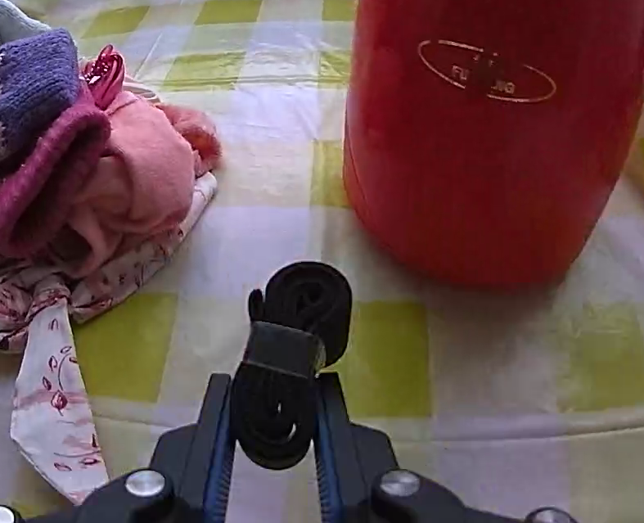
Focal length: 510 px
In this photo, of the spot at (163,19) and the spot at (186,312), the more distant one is the spot at (163,19).
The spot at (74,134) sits 0.187 m from the camera.
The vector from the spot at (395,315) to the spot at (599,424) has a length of 0.106 m.
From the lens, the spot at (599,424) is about 0.187 m away.
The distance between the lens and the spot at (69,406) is 0.173 m.
